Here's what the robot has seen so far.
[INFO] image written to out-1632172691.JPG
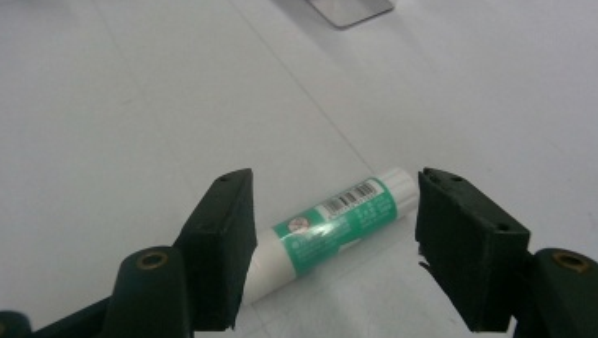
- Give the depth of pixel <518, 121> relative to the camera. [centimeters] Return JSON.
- {"answer_cm": 22.4}
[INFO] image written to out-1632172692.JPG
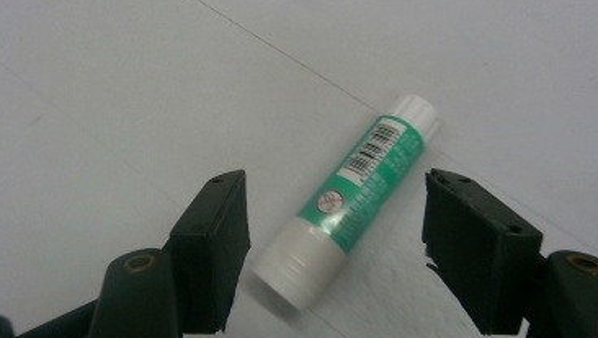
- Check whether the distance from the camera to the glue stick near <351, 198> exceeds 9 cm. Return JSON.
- {"answer": true}
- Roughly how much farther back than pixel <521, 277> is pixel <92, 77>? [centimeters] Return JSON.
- {"answer_cm": 10.8}
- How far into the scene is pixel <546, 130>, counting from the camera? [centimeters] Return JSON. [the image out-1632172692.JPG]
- {"answer_cm": 17.1}
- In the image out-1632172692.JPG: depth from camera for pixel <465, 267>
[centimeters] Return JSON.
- {"answer_cm": 7.8}
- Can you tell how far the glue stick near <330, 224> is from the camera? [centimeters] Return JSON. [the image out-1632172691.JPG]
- {"answer_cm": 15.8}
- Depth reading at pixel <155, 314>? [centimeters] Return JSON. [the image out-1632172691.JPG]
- {"answer_cm": 5.5}
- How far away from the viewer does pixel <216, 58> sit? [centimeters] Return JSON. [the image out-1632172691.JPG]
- {"answer_cm": 24.8}
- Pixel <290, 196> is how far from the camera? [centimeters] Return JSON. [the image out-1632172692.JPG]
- {"answer_cm": 15.6}
